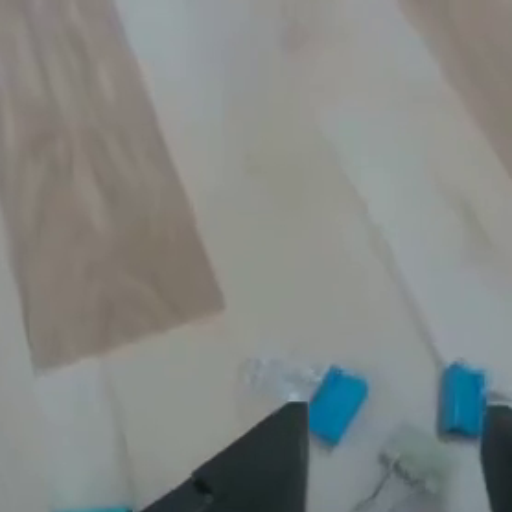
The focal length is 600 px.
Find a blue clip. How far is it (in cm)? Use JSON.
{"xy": [341, 395], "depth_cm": 13.6}
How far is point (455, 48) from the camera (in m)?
0.19
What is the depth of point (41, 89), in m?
0.17
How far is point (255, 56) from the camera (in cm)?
18.4
